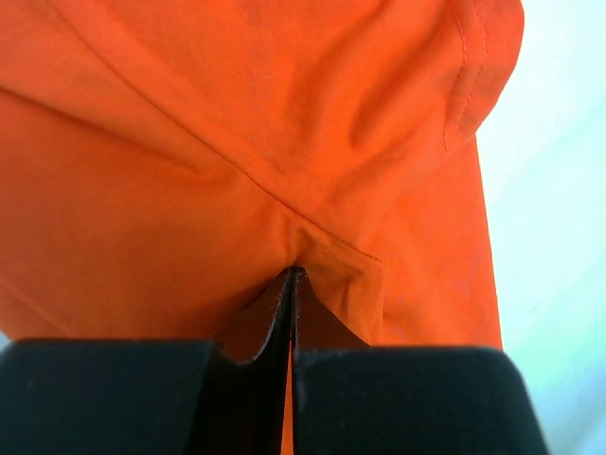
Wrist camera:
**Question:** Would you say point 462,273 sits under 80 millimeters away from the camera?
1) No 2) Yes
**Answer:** 1

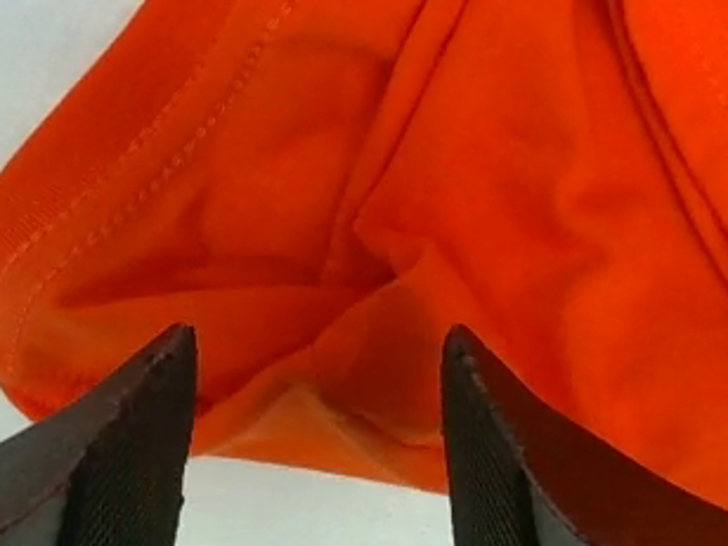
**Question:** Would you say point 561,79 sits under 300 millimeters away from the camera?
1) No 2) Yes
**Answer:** 2

